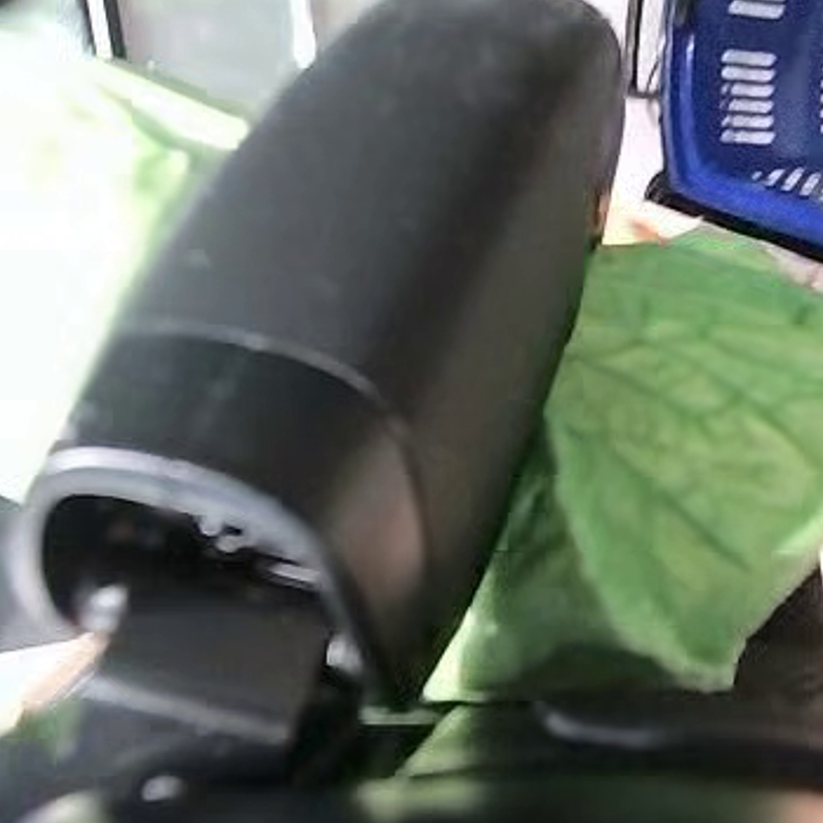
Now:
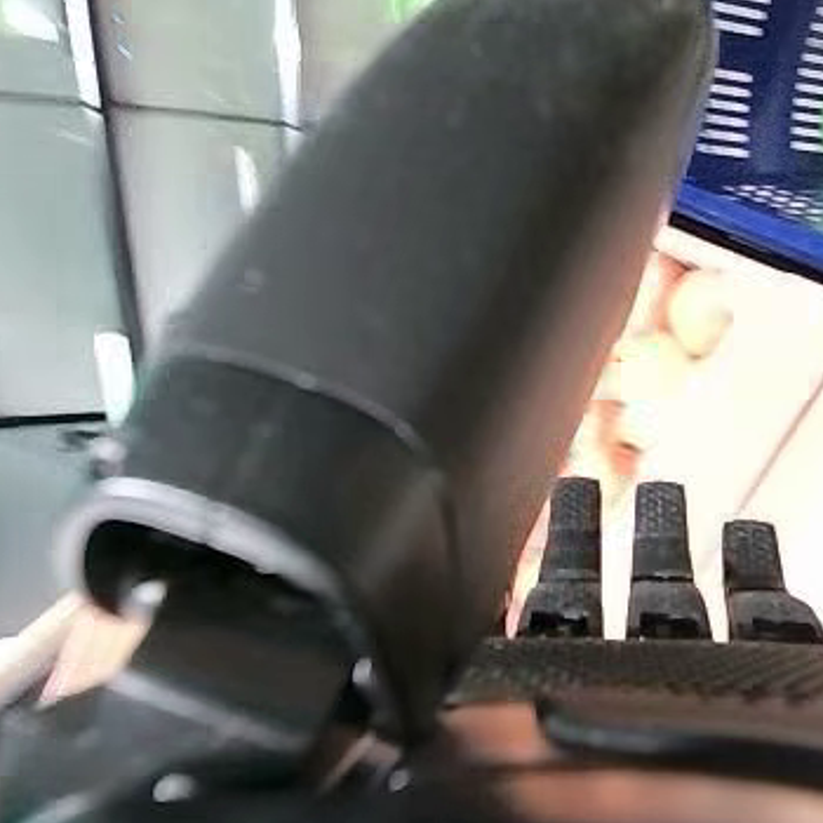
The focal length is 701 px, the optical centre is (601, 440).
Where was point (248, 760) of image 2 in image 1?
on the gripper
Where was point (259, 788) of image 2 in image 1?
on the gripper
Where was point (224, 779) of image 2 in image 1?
on the gripper
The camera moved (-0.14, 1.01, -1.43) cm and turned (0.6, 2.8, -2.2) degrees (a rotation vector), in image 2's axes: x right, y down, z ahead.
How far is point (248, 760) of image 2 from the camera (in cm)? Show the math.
Match in image 1: it moves with the camera, so can't triangulate
Depth: about 5.0 cm
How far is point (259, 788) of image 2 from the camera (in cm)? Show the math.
Match in image 1: it moves with the camera, so can't triangulate
Depth: about 5.1 cm
